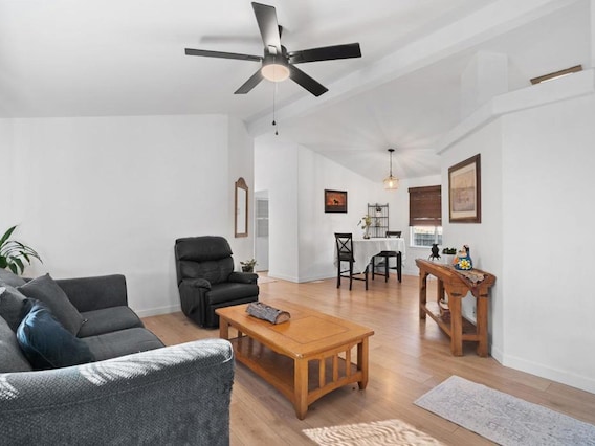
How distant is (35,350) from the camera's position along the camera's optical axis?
130cm

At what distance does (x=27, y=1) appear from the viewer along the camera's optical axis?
85.9 inches

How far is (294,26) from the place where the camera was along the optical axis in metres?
2.79

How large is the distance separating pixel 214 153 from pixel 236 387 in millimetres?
3324

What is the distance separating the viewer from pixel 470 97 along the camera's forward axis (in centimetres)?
331

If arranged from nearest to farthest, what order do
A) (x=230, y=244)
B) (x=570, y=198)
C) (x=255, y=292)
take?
(x=570, y=198)
(x=255, y=292)
(x=230, y=244)

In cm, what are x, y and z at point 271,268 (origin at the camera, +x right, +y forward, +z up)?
(-56, 727, -100)

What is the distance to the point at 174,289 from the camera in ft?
14.8

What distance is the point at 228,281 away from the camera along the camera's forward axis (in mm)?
4352

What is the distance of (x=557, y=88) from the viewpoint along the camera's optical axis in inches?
94.1

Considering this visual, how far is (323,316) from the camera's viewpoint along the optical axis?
2.68m

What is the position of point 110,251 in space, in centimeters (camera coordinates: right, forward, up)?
(-231, 416, -36)

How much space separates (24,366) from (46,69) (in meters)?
2.84

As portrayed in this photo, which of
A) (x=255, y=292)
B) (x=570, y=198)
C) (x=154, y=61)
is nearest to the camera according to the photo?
(x=570, y=198)

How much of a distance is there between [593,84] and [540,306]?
1.66 meters

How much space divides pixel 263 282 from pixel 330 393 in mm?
4526

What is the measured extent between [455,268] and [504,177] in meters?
0.93

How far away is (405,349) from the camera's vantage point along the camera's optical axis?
10.2ft

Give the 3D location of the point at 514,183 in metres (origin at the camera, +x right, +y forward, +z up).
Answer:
(1.79, 2.66, 0.32)

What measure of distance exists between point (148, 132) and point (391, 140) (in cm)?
391

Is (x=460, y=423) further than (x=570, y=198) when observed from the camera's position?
No

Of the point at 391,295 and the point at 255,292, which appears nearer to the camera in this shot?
the point at 255,292

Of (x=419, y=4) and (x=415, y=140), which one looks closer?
(x=419, y=4)
